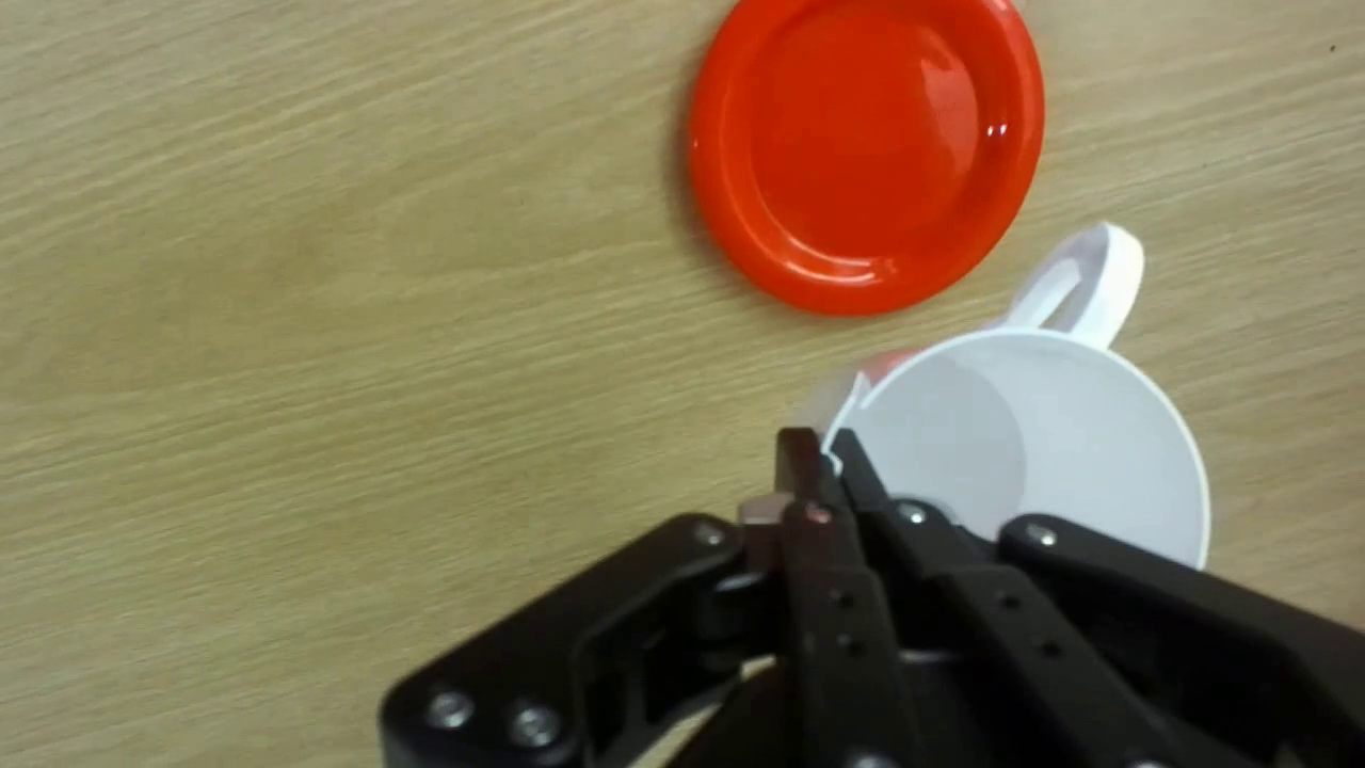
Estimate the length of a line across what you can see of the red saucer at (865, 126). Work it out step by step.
True size ≈ 13.2 cm
Edges: (690, 157), (1037, 157)
Size in the image = 1037 - 690 = 347 px
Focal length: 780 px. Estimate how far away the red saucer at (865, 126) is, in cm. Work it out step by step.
Depth = focal length × true size / size in the image = 780 × 13.2 / 347 = 29.7 cm
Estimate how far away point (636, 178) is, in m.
0.296
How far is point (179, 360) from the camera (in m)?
0.300
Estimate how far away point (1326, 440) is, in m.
0.361
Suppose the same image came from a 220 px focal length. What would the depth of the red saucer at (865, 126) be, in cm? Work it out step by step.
Depth = focal length × true size / size in the image = 220 × 13.2 / 347 = 8.4 cm
